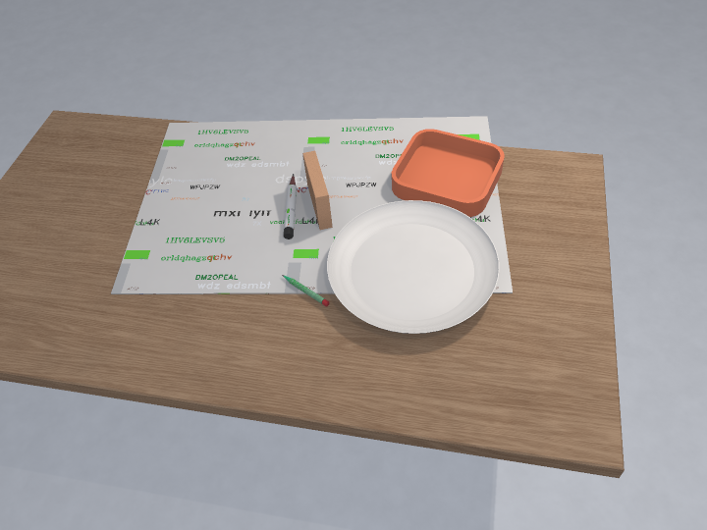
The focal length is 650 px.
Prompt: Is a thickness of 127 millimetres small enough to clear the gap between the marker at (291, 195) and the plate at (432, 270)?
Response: nope

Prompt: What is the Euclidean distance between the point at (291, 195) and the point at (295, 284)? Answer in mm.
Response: 171 millimetres

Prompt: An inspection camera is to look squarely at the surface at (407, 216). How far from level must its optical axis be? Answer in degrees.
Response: 68°

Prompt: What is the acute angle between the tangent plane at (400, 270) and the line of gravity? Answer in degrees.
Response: 90°

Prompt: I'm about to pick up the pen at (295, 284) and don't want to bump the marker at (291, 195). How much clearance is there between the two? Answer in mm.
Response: 71 millimetres

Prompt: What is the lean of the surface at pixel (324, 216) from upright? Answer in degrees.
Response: 0°

